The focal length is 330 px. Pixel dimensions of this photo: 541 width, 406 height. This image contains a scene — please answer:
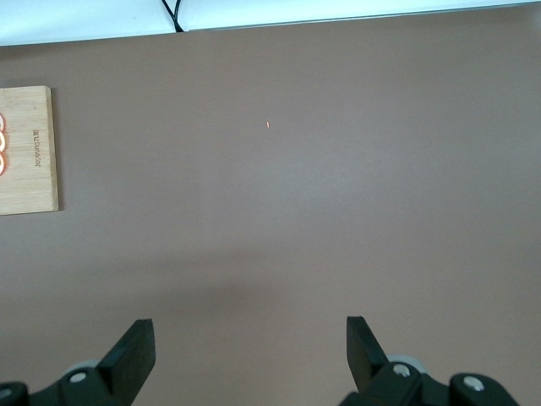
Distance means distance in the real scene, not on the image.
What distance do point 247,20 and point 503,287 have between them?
709 millimetres

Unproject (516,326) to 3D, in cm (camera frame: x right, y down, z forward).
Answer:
(46.6, 23.3, 62.0)

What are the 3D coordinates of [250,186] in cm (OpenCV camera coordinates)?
(-4.2, -3.4, 62.4)

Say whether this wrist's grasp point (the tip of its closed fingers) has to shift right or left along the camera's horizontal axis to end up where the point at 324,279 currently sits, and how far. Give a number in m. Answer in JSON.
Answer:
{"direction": "right", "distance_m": 0.109}

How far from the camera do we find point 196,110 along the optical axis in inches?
24.62

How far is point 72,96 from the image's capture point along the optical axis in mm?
625

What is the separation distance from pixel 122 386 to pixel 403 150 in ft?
2.020

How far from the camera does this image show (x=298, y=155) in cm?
62.4

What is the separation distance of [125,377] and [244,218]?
50.5cm

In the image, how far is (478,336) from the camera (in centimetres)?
62.0

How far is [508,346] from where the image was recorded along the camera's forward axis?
0.619 metres

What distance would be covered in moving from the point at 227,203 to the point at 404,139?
360 mm

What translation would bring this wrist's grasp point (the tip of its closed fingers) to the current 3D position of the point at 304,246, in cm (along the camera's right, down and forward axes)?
(7.2, 2.0, 45.9)

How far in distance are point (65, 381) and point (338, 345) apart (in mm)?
592

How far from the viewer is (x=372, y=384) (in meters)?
0.100

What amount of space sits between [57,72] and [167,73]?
0.706 feet

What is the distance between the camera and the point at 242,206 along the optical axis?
2.044ft

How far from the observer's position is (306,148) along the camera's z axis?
625 millimetres

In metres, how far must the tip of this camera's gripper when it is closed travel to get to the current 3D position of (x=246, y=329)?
0.491

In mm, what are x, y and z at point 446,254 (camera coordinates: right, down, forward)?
(333, 95, 622)

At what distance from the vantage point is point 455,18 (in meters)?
0.627

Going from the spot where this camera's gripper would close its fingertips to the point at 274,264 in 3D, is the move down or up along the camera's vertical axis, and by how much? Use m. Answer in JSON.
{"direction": "down", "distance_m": 0.054}
